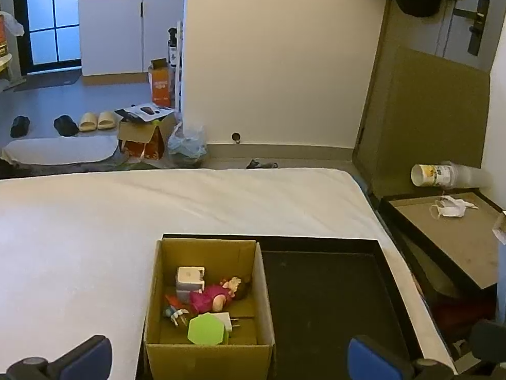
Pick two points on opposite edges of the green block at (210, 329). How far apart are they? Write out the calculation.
Real size: about 4.8 cm
Edges: (188, 329), (225, 329)
Apparent size = 225 - 188 = 37 px
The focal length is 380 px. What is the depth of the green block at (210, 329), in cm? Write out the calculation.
Depth = focal length * real size / apparent size = 380 * 4.8 / 37 = 49.3 cm
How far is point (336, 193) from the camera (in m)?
0.869
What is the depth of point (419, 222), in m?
0.841
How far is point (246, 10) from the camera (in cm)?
144.3
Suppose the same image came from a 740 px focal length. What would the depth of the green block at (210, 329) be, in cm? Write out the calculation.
Depth = focal length * real size / apparent size = 740 * 4.8 / 37 = 96.0 cm
